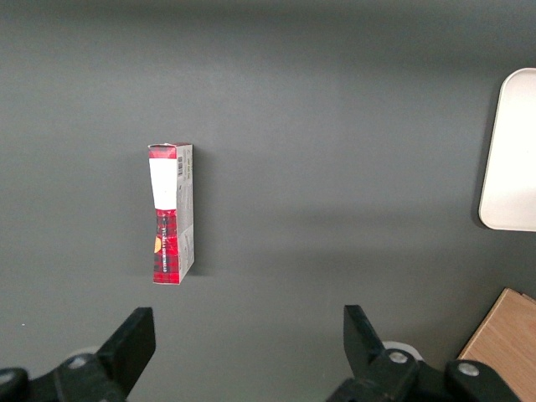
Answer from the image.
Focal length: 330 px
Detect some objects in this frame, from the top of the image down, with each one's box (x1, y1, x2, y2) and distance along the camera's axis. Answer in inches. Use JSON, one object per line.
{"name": "white tray", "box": [479, 69, 536, 231], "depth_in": 21.2}
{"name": "red and white box", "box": [149, 143, 194, 285], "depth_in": 16.8}
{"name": "brown wooden box", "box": [459, 288, 536, 402], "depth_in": 21.0}

